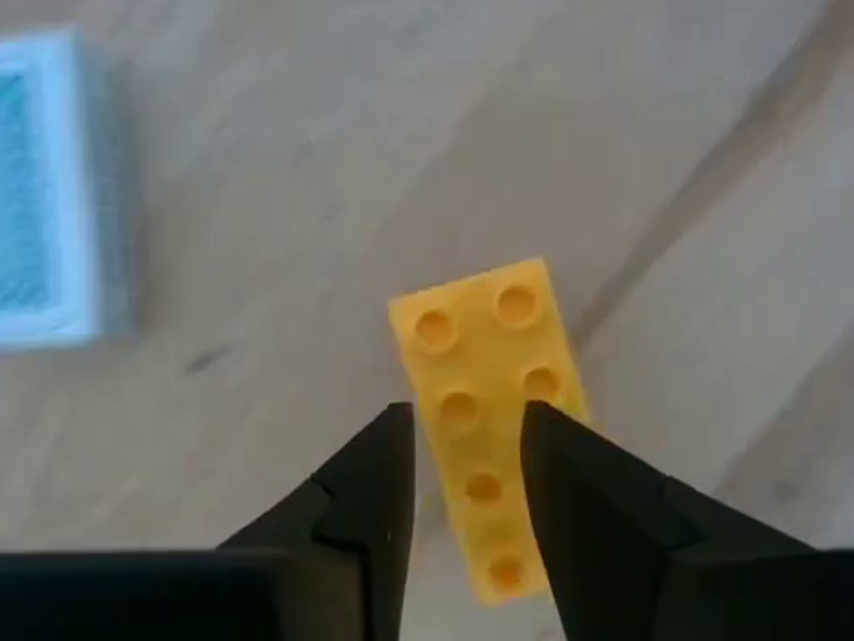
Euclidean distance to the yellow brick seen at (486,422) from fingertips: 0.8 centimetres
